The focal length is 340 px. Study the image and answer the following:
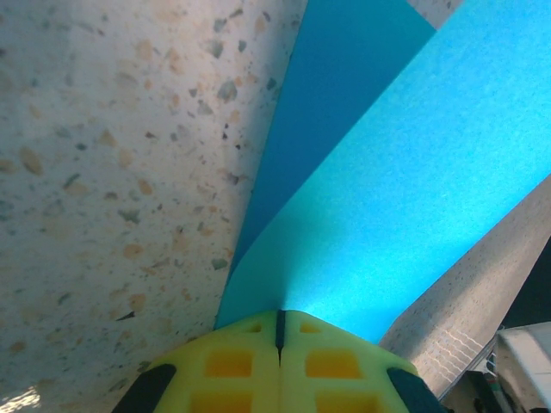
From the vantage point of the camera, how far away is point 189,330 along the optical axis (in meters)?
0.074

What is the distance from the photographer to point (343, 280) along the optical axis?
0.110 m

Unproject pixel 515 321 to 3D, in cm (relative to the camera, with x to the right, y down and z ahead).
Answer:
(40.2, 19.4, 55.6)

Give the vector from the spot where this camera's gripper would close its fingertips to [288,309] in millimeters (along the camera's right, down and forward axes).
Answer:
(3, -5, 3)

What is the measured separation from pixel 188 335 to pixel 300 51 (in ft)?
0.208

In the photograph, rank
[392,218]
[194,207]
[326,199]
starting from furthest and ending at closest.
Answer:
[392,218] → [326,199] → [194,207]

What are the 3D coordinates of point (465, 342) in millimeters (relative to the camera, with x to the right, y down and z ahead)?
(208, 150, 363)

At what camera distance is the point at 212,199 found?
6.3 cm

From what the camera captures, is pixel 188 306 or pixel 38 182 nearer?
pixel 38 182

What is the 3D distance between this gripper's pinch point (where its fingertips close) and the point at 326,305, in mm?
23

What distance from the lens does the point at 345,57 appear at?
0.213 ft

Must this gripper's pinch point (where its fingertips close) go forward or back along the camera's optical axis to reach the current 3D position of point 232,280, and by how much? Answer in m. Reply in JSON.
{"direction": "back", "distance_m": 0.017}

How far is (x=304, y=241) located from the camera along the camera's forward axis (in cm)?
8.7

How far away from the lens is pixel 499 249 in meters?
0.269

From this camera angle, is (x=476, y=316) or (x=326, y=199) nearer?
(x=326, y=199)

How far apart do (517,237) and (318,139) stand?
1.023ft

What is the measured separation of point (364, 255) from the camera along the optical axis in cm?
11.2

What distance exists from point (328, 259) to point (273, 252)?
0.081ft

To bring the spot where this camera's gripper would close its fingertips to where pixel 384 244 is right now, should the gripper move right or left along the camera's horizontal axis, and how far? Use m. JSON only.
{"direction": "right", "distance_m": 0.037}

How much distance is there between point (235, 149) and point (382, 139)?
4.5 centimetres

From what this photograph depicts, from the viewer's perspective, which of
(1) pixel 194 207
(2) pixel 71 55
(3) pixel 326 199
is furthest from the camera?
(3) pixel 326 199

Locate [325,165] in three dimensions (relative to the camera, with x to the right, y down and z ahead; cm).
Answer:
(1.2, -1.0, 8.0)

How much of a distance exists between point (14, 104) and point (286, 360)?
58 millimetres

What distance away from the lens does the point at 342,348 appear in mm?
69

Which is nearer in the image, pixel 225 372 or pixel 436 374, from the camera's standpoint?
pixel 225 372

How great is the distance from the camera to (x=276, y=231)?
0.078m

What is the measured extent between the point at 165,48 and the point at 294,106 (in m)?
0.027
